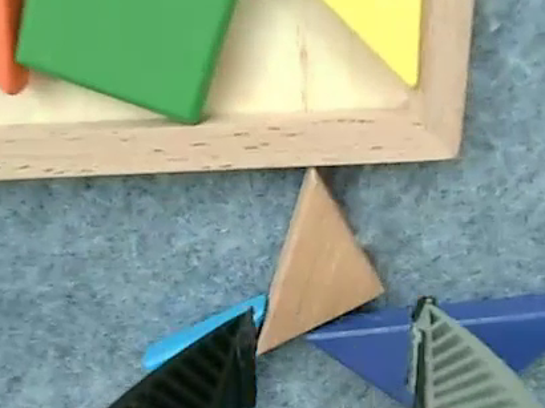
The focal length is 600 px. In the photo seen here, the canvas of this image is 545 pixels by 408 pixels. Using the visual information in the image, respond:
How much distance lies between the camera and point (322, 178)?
0.132m

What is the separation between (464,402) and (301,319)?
50 mm

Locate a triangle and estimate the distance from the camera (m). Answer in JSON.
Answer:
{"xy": [317, 271], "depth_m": 0.133}

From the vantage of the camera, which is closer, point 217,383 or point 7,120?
point 217,383

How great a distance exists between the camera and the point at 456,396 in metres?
0.094

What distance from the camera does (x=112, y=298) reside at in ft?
0.478

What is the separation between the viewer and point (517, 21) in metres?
0.118

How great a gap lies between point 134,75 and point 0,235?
0.055m

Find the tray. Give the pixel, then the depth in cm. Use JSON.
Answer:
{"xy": [198, 146], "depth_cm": 12.2}

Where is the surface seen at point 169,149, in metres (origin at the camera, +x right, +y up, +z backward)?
(-0.021, 0.011, -0.122)

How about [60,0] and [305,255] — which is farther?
[305,255]

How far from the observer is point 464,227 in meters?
0.135

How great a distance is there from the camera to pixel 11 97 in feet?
0.412

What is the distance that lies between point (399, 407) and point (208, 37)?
0.105 meters

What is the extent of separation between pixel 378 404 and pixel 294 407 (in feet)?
0.073

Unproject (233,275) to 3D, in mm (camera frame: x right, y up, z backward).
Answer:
(-9, -17, -142)

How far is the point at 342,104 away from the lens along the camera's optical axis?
0.120 m

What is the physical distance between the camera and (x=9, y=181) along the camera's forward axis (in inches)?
5.32
